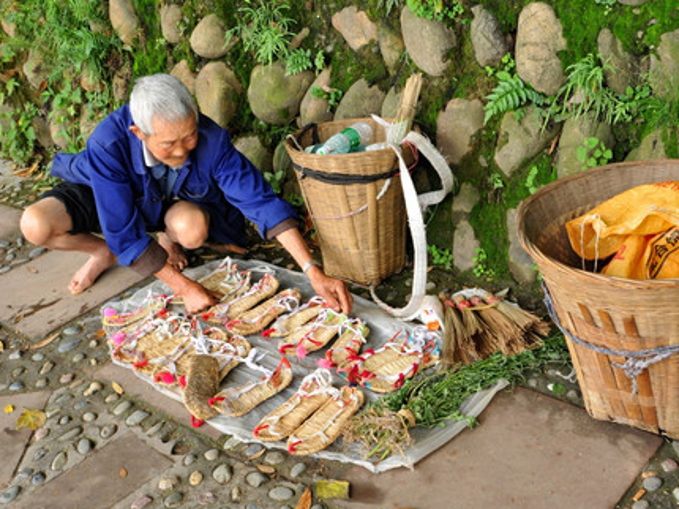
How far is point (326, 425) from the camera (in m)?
2.461
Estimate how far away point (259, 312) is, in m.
3.124
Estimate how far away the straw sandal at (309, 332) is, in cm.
294.1
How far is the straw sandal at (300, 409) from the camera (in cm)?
257.0
